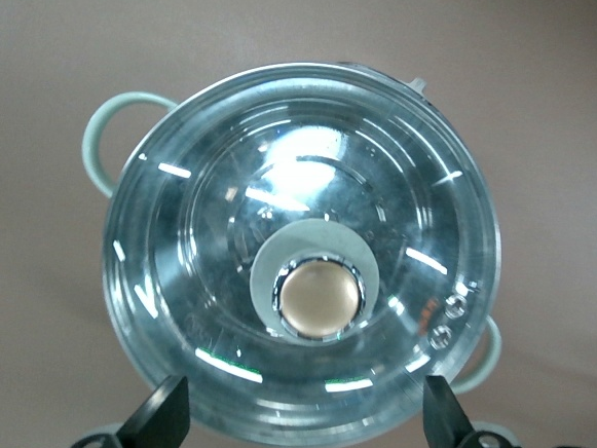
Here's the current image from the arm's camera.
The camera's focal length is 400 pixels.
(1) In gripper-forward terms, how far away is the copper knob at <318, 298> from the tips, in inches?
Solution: 1.2 inches
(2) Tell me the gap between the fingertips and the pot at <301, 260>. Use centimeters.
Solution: 5.7 centimeters
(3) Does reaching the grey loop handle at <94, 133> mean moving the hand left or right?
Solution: left
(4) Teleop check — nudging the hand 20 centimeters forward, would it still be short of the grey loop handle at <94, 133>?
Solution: no
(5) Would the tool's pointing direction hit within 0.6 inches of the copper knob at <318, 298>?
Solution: no
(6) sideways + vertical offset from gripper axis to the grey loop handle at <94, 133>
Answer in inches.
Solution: 5.2 inches left, 4.6 inches up
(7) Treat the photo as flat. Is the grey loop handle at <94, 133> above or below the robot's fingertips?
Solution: above
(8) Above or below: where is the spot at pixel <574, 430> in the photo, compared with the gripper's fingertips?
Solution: below
